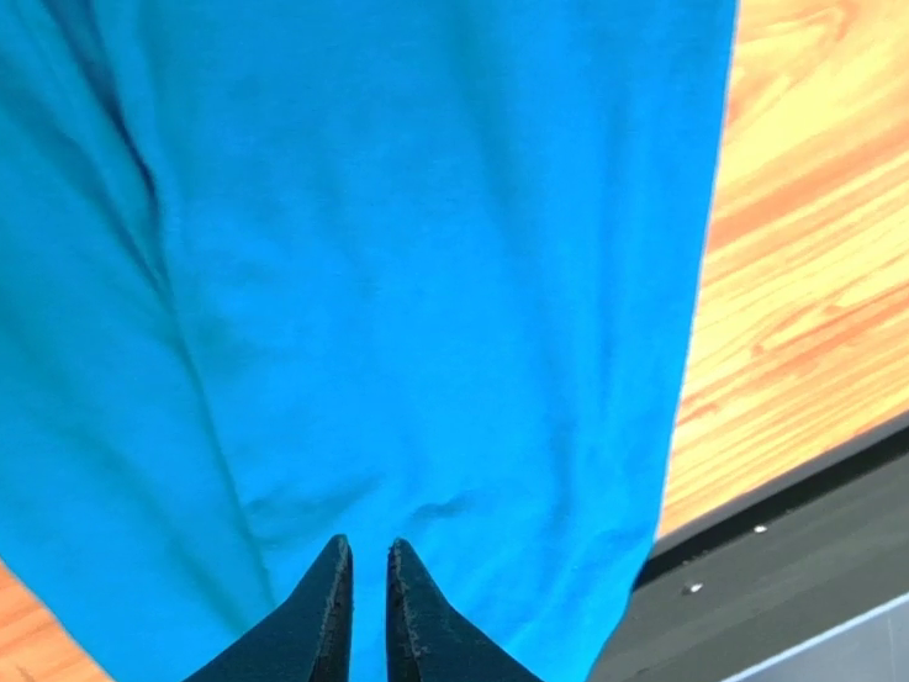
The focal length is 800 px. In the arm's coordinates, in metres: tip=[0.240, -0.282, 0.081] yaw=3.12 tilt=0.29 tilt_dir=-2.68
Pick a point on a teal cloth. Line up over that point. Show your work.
Teal cloth: pixel (313, 279)
Where the gripper would land: (299, 337)
Gap right in the image ≈ 0.005 m
Gap up in the image ≈ 0.016 m
Image right, in the arm's axes = (cos(yaw), sin(yaw)) = (cos(3.12), sin(3.12)) = (-1.000, 0.022)
Image up, in the arm's axes = (-sin(yaw), cos(yaw)) = (-0.022, -1.000)
Move = gap right · image right + gap up · image up = 0.005 · (-1.000, 0.022) + 0.016 · (-0.022, -1.000) = (-0.005, -0.016) m
Target = tip + move = (0.240, -0.282) + (-0.005, -0.016) = (0.235, -0.298) m
Distance to move = √((-0.005)² + (-0.016)²) = 0.017 m
Lined up before the move (within 0.02 m)? 0.017 < 0.02, so yes
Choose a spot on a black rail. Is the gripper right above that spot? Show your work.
Black rail: pixel (870, 500)
Where the gripper would land: (299, 337)
Gap right in the image ≈ 0.230 m
Gap up in the image ≈ -0.118 m
Image right, in the arm's axes = (cos(yaw), sin(yaw)) = (cos(3.12), sin(3.12)) = (-1.000, 0.022)
Image up, in the arm's axes = (-sin(yaw), cos(yaw)) = (-0.022, -1.000)
Move = gap right · image right + gap up · image up = 0.230 · (-1.000, 0.022) + (-0.118) · (-0.022, -1.000) = (-0.227, 0.123) m
Target = tip + move = (0.240, -0.282) + (-0.227, 0.123) = (0.013, -0.159) m
Distance to move = √((-0.227)² + 0.123²) = 0.258 m
Lined up (within 0.02 m)? 0.258 ≥ 0.02, so no
